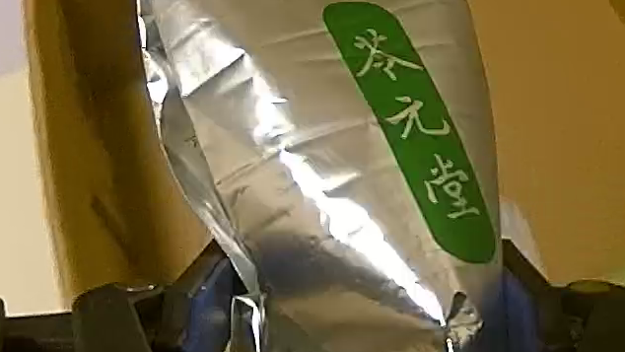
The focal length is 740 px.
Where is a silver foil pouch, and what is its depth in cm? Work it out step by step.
Pixel: (309, 44)
Opposite edges: (186, 196), (495, 166)
Span in pixels = √((495 − 186)² + (196 − 166)²) = 310 px
Physical span ≈ 5.7 cm
Depth = focal length × physical span / span in pixels = 740 × 5.7 / 310 = 13.6 cm
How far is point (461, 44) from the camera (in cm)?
15.6
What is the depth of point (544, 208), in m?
0.384
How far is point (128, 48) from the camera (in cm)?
38.0
